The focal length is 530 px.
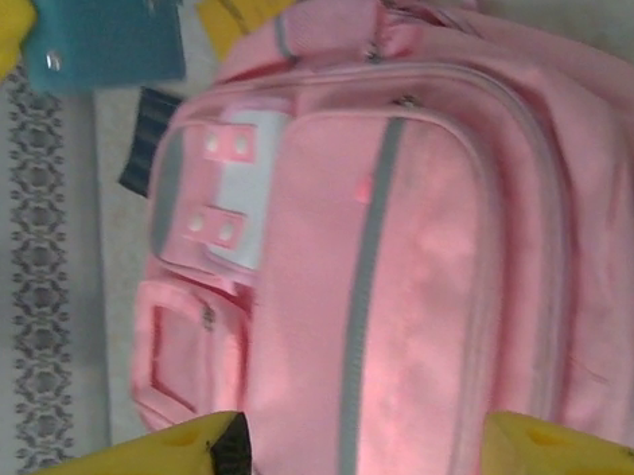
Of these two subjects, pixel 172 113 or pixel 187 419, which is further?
pixel 172 113

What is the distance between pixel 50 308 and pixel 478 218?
743 mm

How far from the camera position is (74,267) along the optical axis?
2.721 ft

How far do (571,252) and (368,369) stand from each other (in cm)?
10.7

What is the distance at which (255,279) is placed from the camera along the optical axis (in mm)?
335

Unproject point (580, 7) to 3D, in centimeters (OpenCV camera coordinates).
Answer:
(14.8, -13.0, 28.0)

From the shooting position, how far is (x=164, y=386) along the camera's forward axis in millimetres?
434

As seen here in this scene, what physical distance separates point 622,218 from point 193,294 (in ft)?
0.93

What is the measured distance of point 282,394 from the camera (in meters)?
0.31

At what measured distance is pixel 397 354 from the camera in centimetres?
24.3

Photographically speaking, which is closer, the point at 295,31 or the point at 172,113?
the point at 295,31

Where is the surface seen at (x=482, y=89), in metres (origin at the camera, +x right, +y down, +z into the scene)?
(0.079, -0.071, 0.245)

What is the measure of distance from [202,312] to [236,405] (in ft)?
0.22

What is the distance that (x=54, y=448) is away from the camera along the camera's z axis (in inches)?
30.48

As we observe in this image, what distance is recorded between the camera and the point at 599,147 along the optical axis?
20.6 centimetres

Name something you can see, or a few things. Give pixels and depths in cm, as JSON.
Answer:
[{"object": "backpack", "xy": [469, 245], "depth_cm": 22.7}, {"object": "dark blue patterned book", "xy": [143, 144], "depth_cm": 69.5}]

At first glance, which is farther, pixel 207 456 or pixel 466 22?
pixel 466 22

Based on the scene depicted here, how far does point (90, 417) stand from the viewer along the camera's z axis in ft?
2.65
